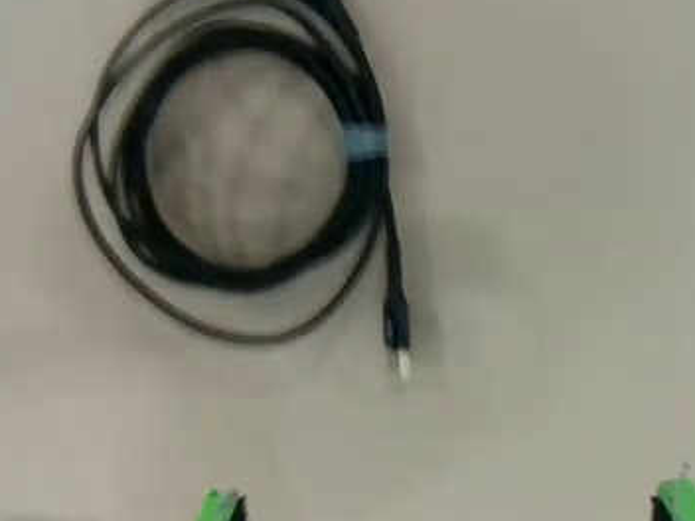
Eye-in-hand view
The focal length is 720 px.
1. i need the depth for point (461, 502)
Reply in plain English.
Point (461, 502) lies at roughly 0.327 m from the camera.
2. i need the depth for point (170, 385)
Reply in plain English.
Point (170, 385) lies at roughly 0.359 m from the camera.
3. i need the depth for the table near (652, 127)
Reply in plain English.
The table near (652, 127) lies at roughly 0.271 m from the camera.
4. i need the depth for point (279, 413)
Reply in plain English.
Point (279, 413) lies at roughly 0.344 m from the camera.
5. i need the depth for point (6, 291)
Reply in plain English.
Point (6, 291) lies at roughly 0.380 m from the camera.
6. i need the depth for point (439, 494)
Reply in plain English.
Point (439, 494) lies at roughly 0.330 m from the camera.
